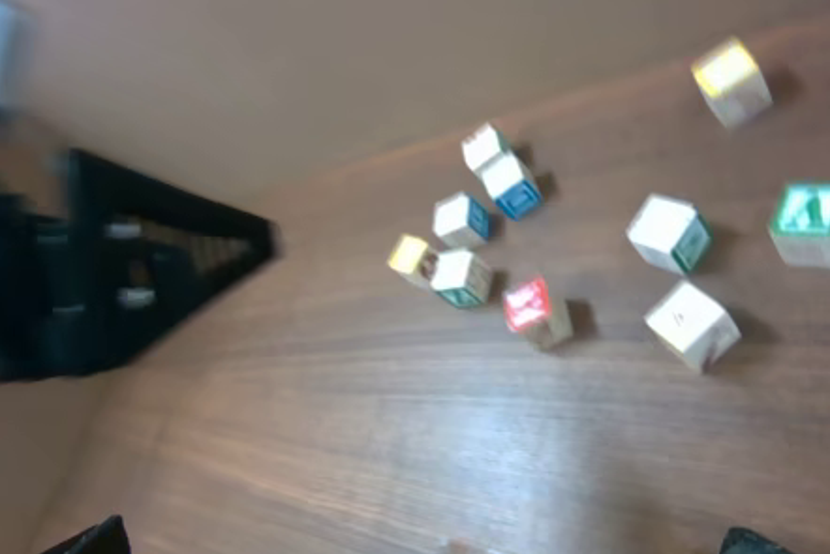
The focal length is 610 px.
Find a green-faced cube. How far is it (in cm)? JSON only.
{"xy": [817, 215], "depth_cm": 29.5}
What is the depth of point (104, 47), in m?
0.65
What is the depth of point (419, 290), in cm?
52.4
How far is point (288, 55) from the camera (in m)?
0.58
